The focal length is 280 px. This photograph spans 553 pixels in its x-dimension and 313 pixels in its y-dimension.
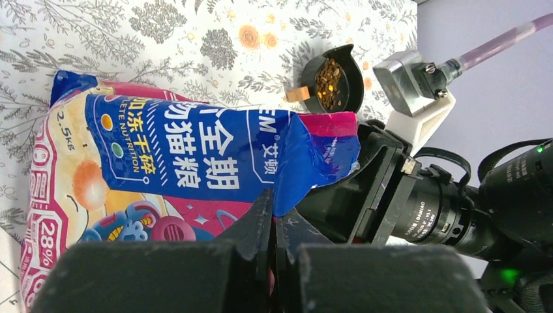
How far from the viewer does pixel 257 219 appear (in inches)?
3.89

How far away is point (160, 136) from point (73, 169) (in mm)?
114

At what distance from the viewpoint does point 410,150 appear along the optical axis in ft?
0.626

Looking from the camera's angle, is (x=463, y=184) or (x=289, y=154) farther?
(x=463, y=184)

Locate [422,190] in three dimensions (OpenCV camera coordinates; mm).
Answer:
(105, 23, 203)

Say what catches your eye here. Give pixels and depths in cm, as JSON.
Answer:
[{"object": "bowl", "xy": [350, 61], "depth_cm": 51.9}, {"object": "bag", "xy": [163, 156], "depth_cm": 18.5}]

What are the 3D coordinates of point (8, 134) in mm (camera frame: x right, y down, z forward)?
(-288, -27, 297)

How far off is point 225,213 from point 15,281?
298 mm

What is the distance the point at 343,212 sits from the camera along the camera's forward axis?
21.0 cm

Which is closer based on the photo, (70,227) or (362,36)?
(70,227)

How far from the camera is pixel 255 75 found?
465mm

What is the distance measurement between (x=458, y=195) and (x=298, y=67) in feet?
1.236

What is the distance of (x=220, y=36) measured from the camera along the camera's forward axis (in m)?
0.428

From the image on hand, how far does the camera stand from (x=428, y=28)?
0.735m

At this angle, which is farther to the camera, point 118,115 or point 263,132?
point 118,115

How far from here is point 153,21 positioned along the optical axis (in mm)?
374

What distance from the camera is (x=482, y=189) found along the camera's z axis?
19.9 cm

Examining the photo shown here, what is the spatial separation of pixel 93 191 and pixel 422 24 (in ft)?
2.761
